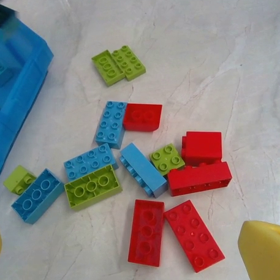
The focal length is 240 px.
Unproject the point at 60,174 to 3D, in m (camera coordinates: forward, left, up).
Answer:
(0.319, 0.109, -0.047)

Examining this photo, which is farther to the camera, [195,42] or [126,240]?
[195,42]

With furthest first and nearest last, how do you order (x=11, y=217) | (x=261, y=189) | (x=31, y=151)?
1. (x=31, y=151)
2. (x=11, y=217)
3. (x=261, y=189)

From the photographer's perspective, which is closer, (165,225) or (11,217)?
(165,225)

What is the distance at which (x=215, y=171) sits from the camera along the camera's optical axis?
260 mm

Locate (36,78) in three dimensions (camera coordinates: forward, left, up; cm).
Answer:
(36.2, 16.1, 9.6)

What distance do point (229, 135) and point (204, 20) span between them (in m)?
0.216

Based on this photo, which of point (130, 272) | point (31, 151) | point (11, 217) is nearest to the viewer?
point (130, 272)

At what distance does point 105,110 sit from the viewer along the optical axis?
1.098ft

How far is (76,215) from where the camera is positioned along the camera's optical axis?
29.0 cm

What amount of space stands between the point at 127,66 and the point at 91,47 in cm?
9.6

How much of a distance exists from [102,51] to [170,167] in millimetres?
248

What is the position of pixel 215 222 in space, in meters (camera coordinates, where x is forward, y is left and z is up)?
(0.266, -0.081, -0.089)

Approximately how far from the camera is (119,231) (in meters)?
0.275

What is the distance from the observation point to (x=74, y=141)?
0.340m

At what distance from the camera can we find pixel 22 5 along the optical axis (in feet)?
1.733

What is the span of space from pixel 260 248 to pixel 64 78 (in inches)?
15.22

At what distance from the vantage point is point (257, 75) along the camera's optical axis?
0.344m

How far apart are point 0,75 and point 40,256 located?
1.006ft

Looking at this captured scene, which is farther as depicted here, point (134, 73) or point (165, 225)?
point (134, 73)

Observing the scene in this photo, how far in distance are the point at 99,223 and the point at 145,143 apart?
116 mm

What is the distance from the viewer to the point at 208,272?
246mm

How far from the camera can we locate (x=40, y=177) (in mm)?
297
